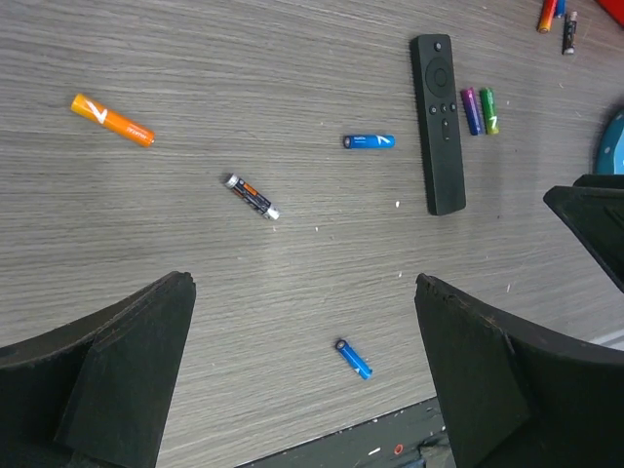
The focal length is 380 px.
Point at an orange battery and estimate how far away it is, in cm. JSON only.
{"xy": [83, 104], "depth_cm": 20.2}
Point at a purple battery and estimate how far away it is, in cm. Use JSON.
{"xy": [469, 97], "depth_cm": 34.2}
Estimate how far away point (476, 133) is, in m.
0.354
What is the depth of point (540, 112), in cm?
40.8
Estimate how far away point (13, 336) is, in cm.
20.5
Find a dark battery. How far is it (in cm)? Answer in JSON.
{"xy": [235, 182], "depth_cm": 24.6}
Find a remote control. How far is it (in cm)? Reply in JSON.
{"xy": [430, 49], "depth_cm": 30.8}
